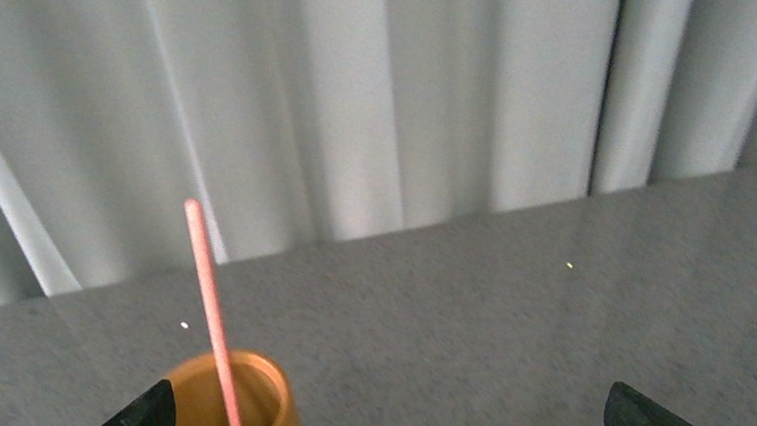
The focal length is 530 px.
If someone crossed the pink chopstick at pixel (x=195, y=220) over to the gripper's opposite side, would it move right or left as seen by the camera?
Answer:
right
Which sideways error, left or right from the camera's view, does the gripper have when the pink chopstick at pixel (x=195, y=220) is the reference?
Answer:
right
